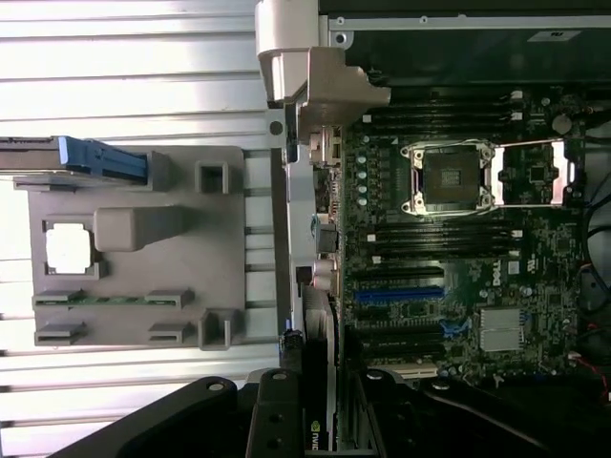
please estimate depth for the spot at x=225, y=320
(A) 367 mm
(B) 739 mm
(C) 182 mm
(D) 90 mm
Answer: (A) 367 mm
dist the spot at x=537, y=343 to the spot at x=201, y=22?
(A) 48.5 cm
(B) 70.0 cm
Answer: (A) 48.5 cm
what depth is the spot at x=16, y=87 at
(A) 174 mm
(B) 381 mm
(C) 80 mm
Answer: (B) 381 mm
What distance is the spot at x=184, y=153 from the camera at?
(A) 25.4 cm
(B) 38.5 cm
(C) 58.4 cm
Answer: (B) 38.5 cm
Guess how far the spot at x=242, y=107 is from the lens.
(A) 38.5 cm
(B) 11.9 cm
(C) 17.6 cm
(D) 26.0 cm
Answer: (A) 38.5 cm
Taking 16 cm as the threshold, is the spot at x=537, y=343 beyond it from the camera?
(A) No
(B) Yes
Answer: (B) Yes
